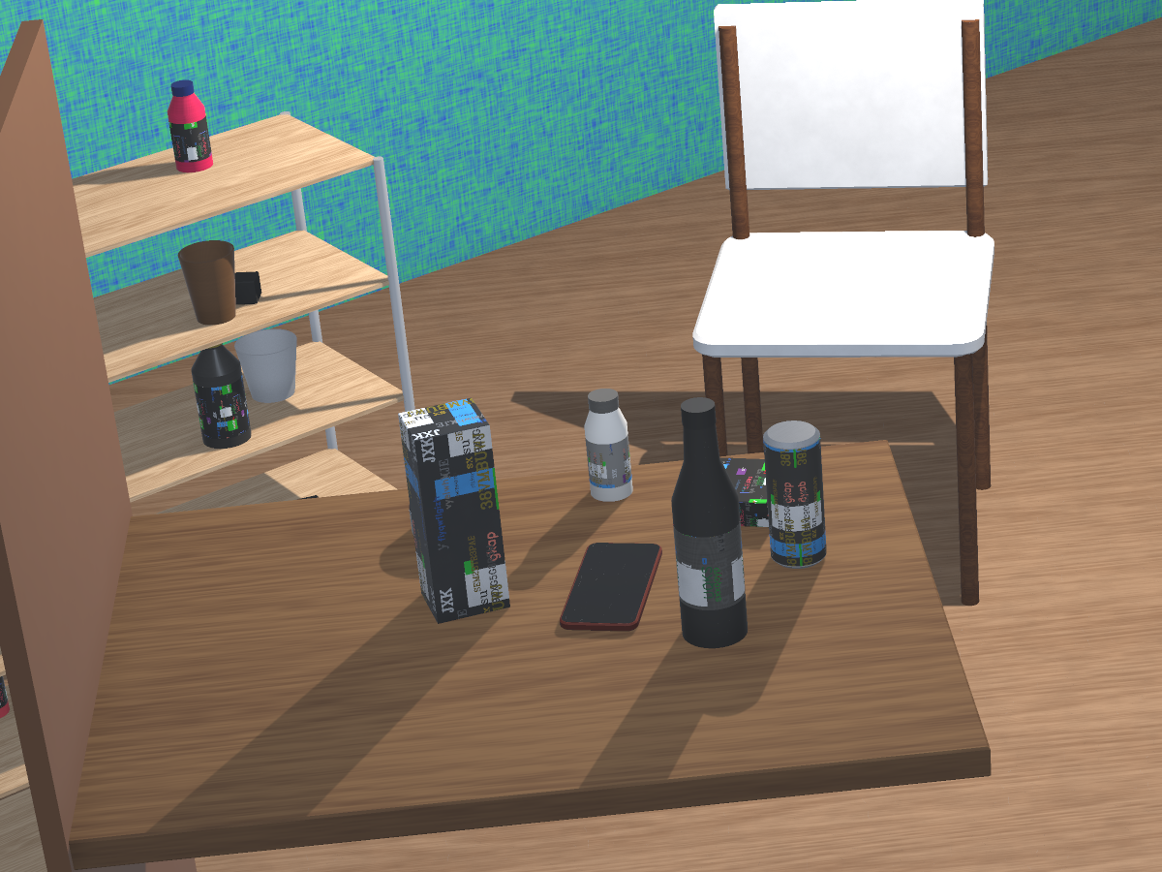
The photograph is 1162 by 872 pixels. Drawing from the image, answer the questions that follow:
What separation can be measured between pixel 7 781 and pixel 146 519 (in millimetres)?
1103

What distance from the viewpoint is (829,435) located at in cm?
495.1

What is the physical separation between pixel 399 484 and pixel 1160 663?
140.9 centimetres

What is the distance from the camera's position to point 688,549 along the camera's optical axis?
8.230 ft

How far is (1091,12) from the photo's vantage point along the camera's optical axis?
6602 millimetres

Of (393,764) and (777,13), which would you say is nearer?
(393,764)

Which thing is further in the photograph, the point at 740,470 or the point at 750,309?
the point at 750,309

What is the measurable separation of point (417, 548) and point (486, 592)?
7.8 centimetres

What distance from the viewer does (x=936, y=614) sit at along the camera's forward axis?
2566 mm

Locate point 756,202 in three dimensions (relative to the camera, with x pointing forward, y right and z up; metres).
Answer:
(5.935, 0.370, 0.492)

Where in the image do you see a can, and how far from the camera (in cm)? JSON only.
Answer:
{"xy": [795, 494], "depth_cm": 262.2}

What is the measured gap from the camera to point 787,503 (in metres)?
2.628

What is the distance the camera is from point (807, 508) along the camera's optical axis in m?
2.631

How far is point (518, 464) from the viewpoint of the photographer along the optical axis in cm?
495.5

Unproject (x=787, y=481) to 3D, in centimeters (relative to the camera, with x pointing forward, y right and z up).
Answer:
(261.7, 19.2, -4.2)

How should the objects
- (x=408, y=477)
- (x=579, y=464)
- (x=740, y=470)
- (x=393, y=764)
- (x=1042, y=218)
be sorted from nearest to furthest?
1. (x=393, y=764)
2. (x=408, y=477)
3. (x=740, y=470)
4. (x=579, y=464)
5. (x=1042, y=218)

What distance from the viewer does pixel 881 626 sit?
255.6 centimetres

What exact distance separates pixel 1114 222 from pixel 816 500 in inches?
125.84

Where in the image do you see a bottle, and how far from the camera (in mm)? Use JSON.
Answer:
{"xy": [607, 448], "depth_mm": 2788}
